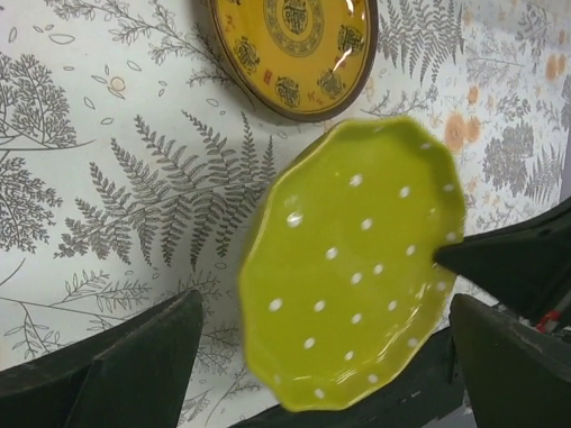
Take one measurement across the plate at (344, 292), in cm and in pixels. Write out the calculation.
Real span ≈ 18.8 cm
Edges: (284, 406), (415, 122)
Span in pixels = √((415 − 284)² + (406 − 122)²) = 313 px
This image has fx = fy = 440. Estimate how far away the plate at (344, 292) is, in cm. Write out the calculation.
Distance from the camera = focal length × real span ÷ span in pixels = 440 × 18.8 ÷ 313 = 26.4 cm
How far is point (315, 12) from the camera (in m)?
0.32
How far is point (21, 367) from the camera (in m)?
0.08
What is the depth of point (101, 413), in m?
0.08
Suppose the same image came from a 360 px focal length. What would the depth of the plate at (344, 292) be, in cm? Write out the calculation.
Distance from the camera = focal length × real span ÷ span in pixels = 360 × 18.8 ÷ 313 = 21.6 cm
